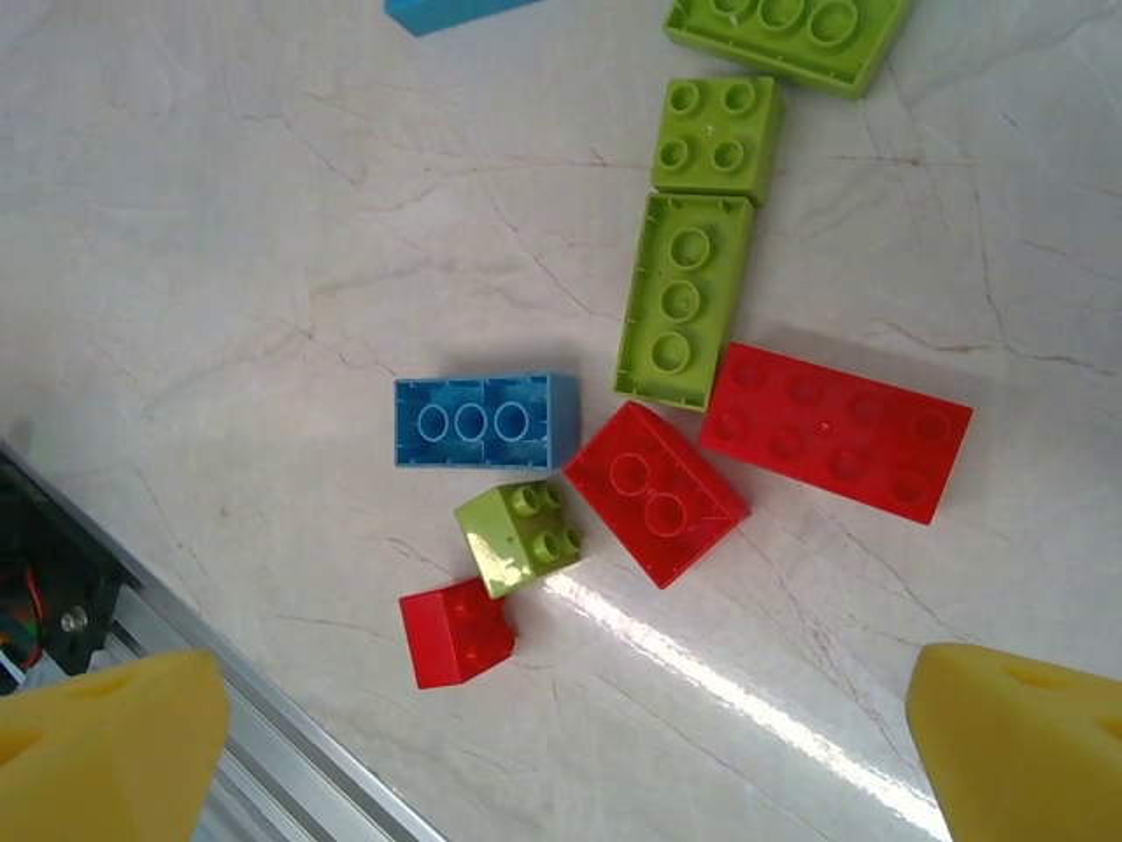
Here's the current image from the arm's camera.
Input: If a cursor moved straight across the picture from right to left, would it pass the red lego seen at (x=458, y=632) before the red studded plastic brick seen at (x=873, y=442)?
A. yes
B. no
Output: B
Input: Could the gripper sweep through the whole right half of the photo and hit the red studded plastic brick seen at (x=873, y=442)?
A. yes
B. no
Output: A
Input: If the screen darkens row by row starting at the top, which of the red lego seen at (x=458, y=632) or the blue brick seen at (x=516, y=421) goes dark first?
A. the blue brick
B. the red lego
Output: A
